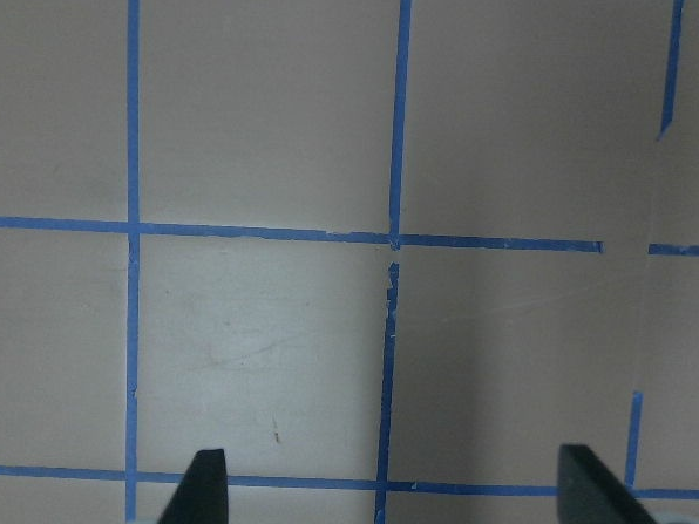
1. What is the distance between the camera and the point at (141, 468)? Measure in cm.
52.4 cm.
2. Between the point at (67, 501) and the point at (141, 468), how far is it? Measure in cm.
8.1 cm.
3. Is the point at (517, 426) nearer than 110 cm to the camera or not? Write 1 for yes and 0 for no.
1
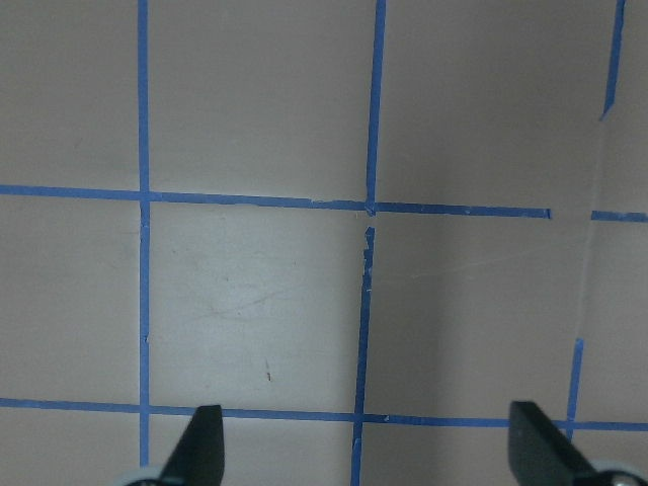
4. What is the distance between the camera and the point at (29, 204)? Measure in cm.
49.7 cm.
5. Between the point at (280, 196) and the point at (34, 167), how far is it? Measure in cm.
26.1 cm.
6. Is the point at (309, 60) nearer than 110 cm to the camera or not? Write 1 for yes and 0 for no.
1
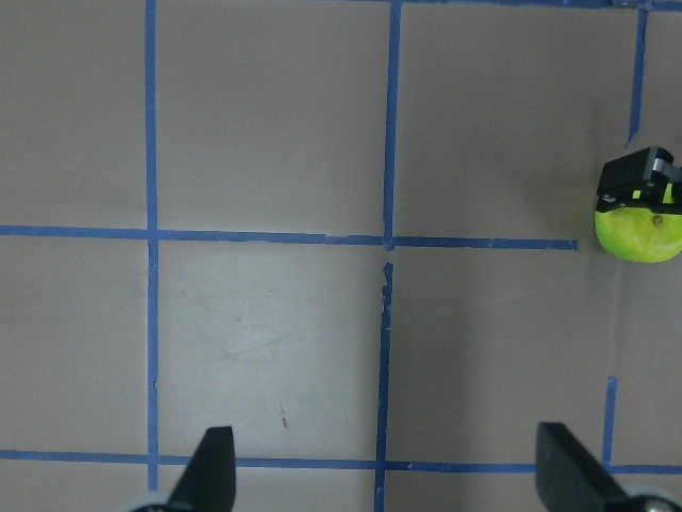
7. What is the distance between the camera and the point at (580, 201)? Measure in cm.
49.8 cm.
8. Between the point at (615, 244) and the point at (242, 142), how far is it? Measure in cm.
37.0 cm.
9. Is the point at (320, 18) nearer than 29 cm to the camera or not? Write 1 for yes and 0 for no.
0
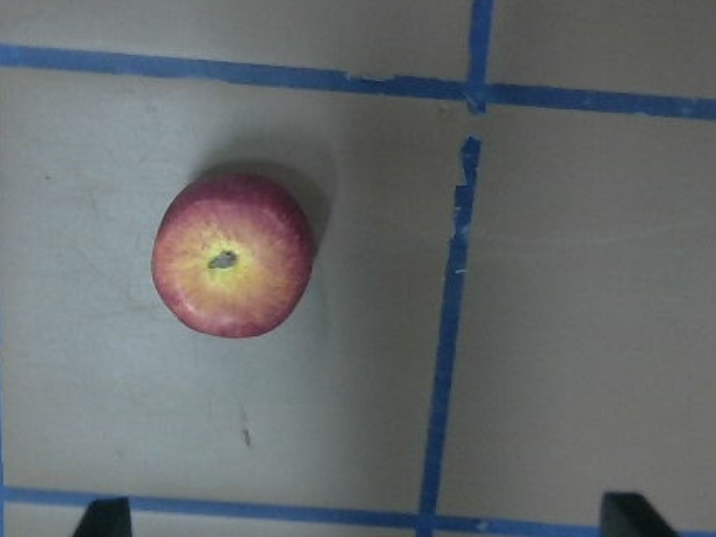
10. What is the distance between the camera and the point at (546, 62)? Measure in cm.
36.7 cm.
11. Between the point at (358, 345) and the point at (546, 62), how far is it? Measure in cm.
17.0 cm.
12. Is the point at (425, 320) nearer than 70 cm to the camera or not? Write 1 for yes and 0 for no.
1
